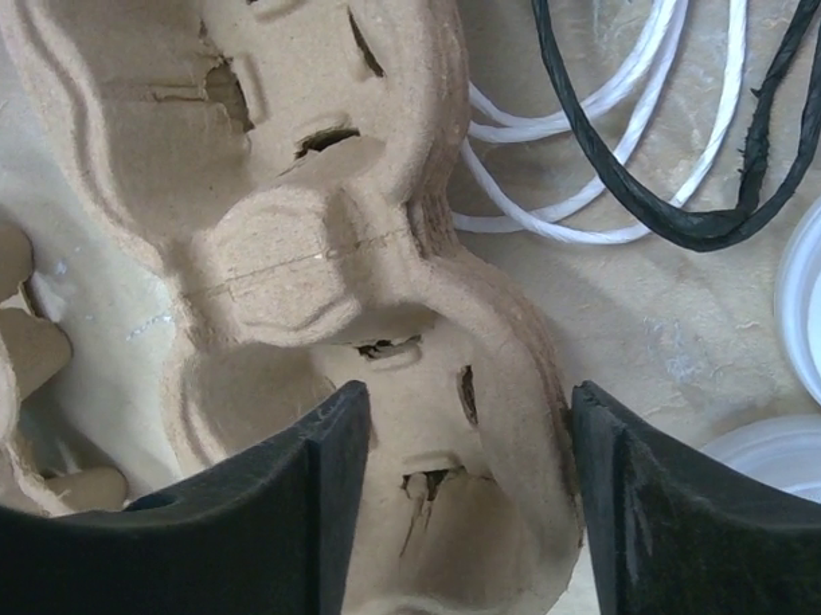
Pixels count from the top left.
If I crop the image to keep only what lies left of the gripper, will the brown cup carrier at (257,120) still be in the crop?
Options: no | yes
yes

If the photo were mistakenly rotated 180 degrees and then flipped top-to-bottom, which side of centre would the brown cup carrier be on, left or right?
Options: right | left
right

